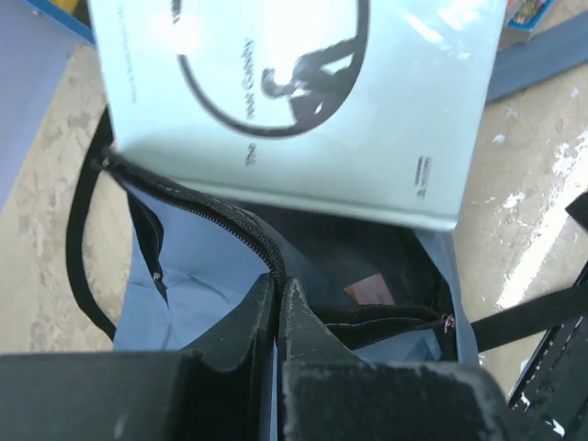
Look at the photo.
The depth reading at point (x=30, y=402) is 3.0 cm.
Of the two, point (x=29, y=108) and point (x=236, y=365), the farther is point (x=29, y=108).
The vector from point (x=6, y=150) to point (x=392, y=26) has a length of 63.7 cm.
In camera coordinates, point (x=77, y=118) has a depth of 52.1 cm.
